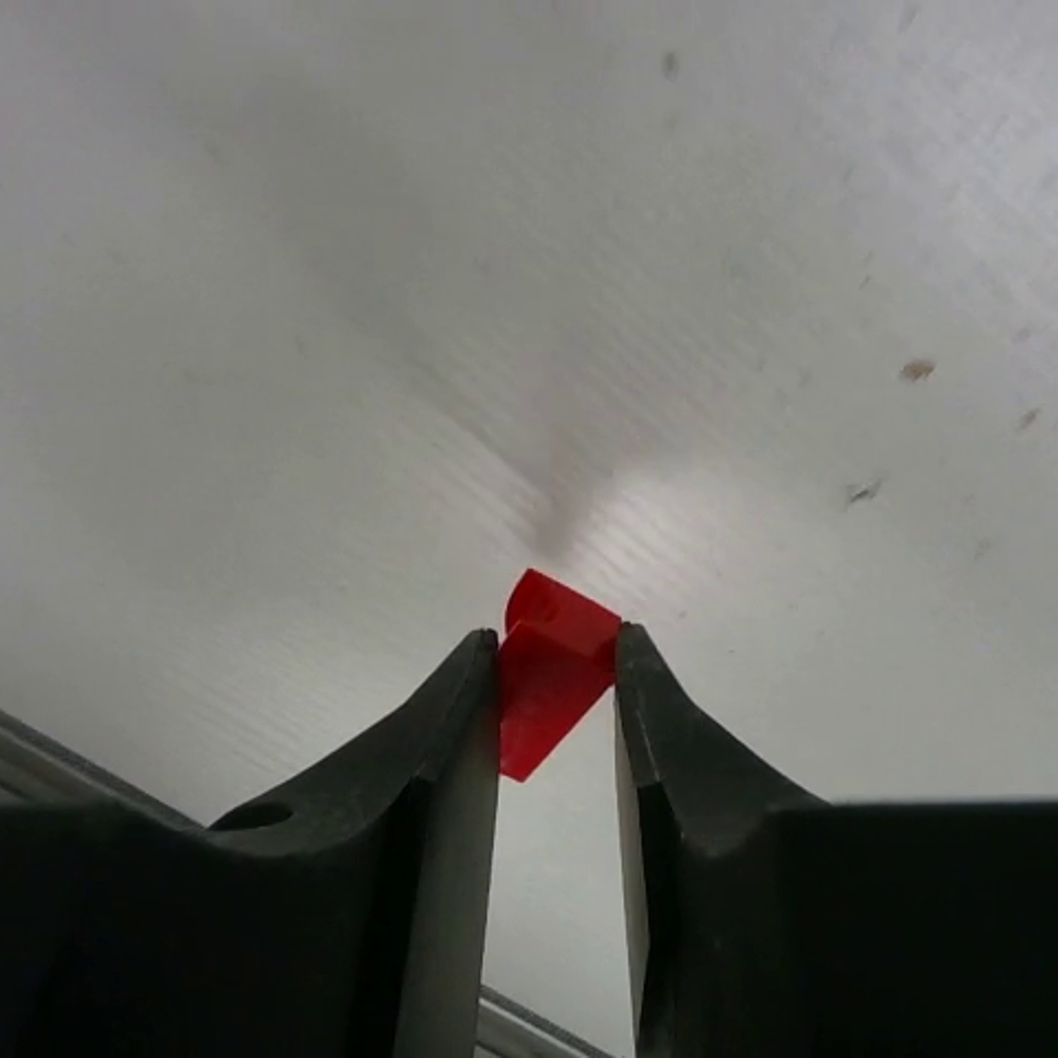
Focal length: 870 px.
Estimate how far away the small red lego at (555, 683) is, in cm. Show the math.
Real size ≈ 2.9 cm
Edges: (550, 755), (564, 588)
Size in pixels = √((564 - 550)² + (755 - 588)²) = 168 px
Depth = focal length · real size / size in pixels = 870 · 2.9 / 168 = 15.0 cm
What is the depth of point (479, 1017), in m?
0.262
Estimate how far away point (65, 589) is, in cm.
20.1
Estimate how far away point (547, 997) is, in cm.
25.9
